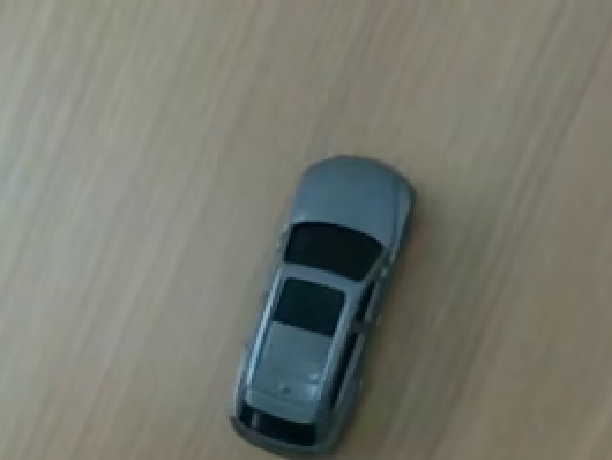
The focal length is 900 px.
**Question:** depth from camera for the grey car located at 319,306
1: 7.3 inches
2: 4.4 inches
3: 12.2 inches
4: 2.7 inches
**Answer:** 1

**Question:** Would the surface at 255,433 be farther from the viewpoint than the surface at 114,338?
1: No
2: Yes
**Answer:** 1

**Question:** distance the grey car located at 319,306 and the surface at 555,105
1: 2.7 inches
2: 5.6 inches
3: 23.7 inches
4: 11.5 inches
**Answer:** 1

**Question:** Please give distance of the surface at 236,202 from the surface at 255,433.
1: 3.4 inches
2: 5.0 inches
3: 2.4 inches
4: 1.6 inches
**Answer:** 3

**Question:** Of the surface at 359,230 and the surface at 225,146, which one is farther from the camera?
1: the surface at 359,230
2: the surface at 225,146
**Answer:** 2

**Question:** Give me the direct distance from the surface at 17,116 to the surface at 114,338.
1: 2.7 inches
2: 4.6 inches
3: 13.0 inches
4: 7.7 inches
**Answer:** 1

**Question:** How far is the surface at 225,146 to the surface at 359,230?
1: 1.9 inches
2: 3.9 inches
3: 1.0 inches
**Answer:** 1

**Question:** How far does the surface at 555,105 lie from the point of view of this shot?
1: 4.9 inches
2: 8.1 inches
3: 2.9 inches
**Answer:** 2

